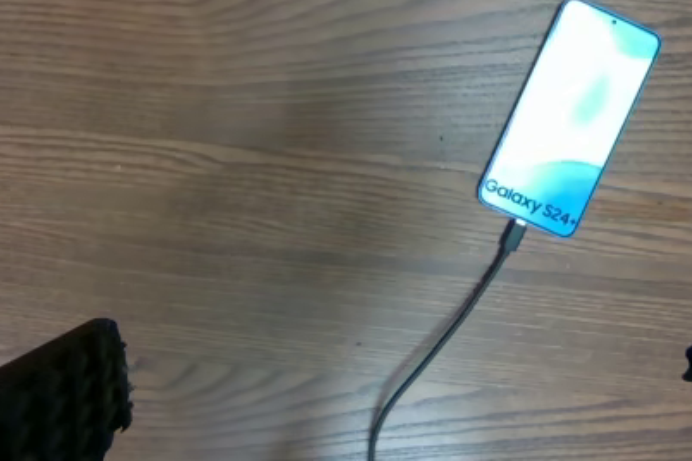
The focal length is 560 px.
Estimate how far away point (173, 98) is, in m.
0.40
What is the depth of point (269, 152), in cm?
40.0
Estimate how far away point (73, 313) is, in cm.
40.6
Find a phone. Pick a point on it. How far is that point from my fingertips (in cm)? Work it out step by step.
Where the fingertips would meet: at (391, 350), depth: about 9.5 cm
Phone: at (596, 57), depth: about 38.9 cm
Ahead = object depth - fingertip depth = 38.9 - 9.5 = 29.4 cm
Right of the fingertips: about 14.0 cm
Down from the fingertips: about -10.0 cm
Total distance = sqrt(ahead^2 + right^2 + down^2) = sqrt(29.4^2 + 14.0^2 + (-10.0)^2) = 34.1 cm
